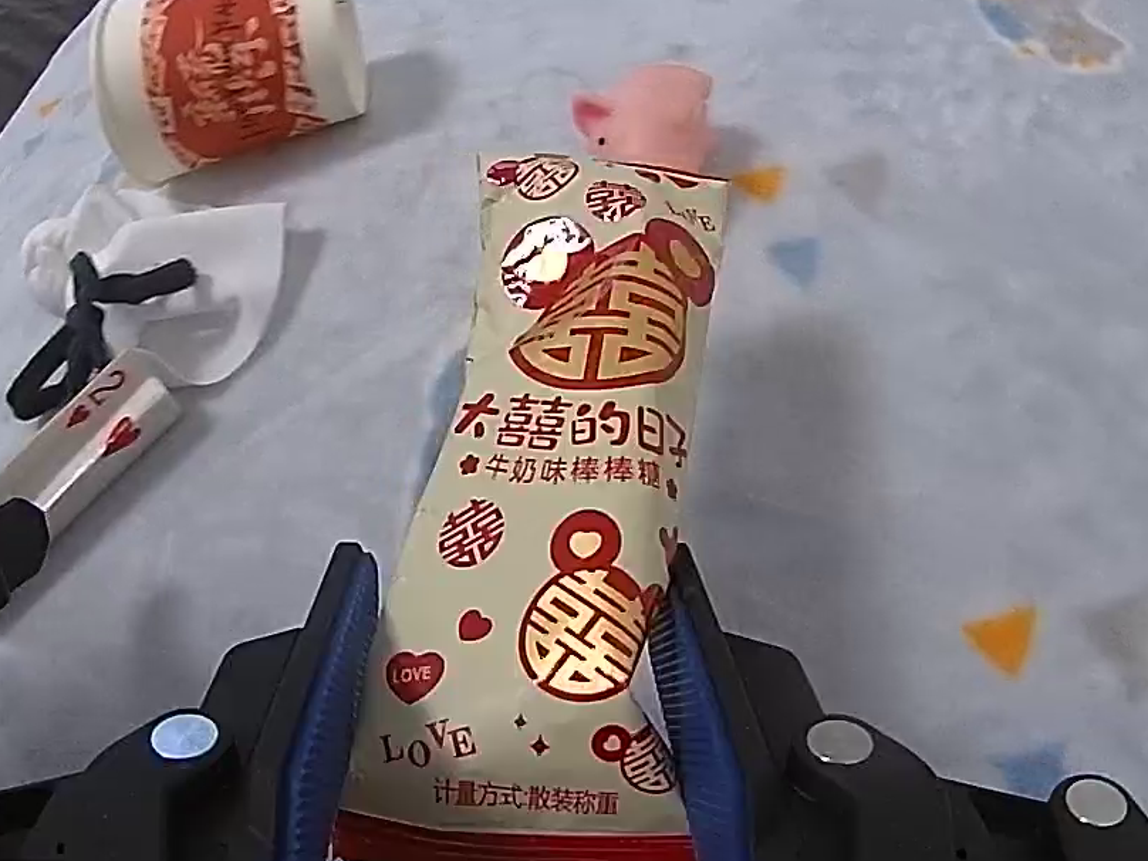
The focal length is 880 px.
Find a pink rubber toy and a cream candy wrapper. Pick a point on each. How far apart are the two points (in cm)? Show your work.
Pink rubber toy: pixel (650, 120), depth ≈ 20.7 cm
Cream candy wrapper: pixel (507, 760), depth ≈ 9.5 cm
Offset across the image ≈ 11.3 cm
Depth offset = 20.7 − 9.5 = 11.2 cm
Total distance = √(offset across the image² + depth offset²) = √(11.3² + 11.2²) = 15.9 cm
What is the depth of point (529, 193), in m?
0.147
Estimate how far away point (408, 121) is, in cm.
28.3
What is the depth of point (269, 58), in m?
0.253
